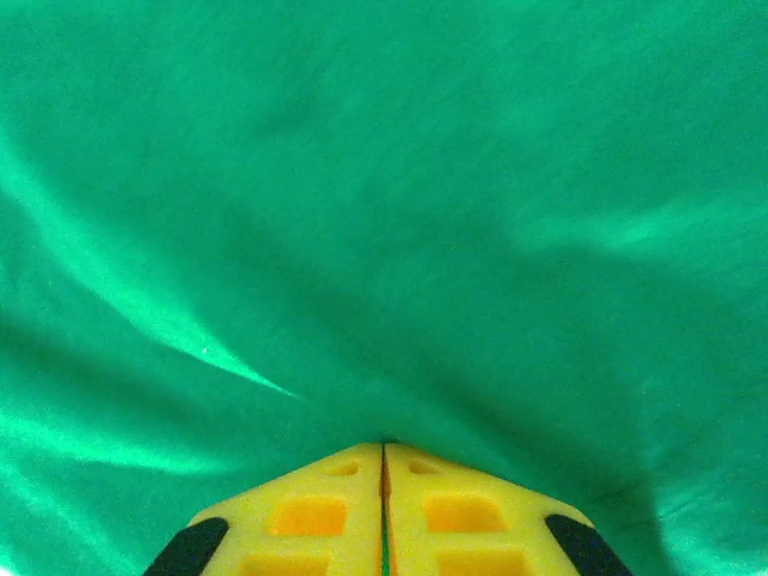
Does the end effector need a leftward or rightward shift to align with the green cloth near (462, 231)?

Right

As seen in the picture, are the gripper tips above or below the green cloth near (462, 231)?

Below

